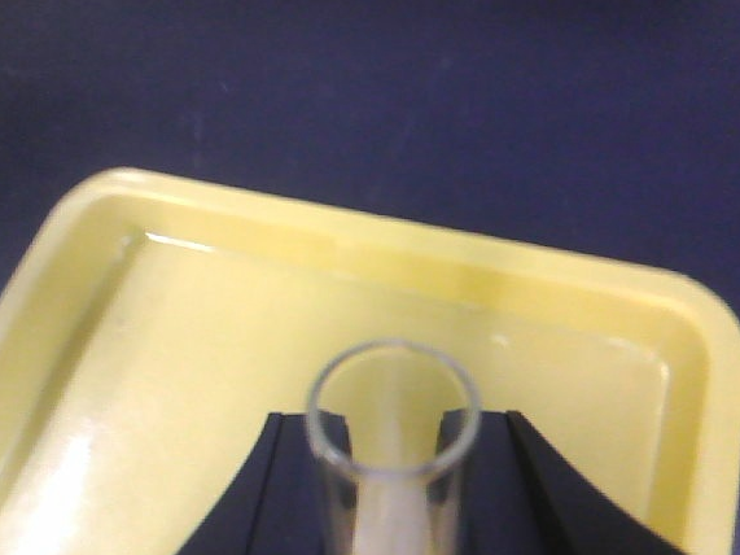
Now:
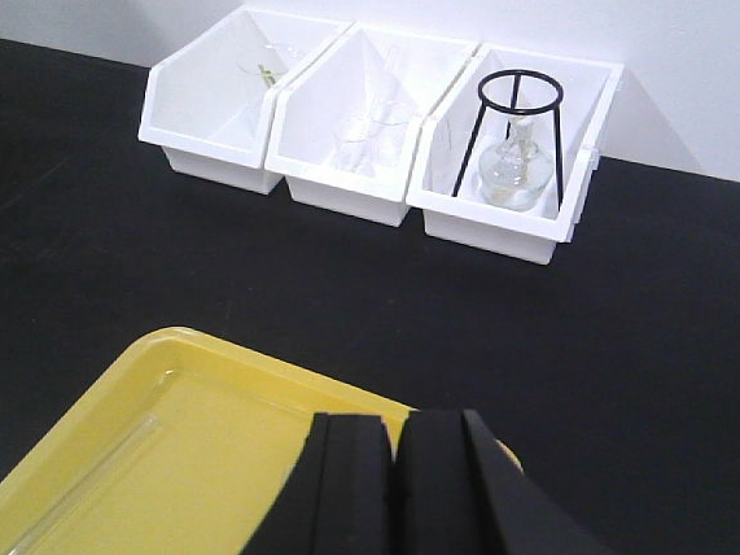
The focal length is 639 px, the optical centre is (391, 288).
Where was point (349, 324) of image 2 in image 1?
[383, 116]
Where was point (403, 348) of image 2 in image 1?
[476, 138]
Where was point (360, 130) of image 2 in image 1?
out of view
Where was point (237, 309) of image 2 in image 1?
[210, 123]
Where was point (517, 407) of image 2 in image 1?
[690, 206]
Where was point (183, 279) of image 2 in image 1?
[126, 91]
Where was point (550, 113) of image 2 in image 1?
out of view
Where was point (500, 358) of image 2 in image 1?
[646, 125]
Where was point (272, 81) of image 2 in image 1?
out of view
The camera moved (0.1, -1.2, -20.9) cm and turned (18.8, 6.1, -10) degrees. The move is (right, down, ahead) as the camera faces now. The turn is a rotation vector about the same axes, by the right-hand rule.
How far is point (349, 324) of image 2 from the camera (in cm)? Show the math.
Match in image 1: (383, 116)
Lens distortion: small
Corrected for the turn = (383, 116) rotated by (-18.8, -6.1, 10) degrees = (327, 324)
Disparity in x = 327 - 349 = -22 px
Pixels from centre = 327 - 391 = -64 px
Depth = (focal length * move right - pixels from centre * move ahead) / disparity = (639 * 0.1 - (-64) * (-20.9)) / (-22) = (63.9 - 1337.6) / (-22) = -1273.7 / (-22) = 57.9 cm
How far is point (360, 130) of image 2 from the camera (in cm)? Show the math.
Match in image 1: out of view, so can't triangulate
Estimated depth ~ 79.0 cm
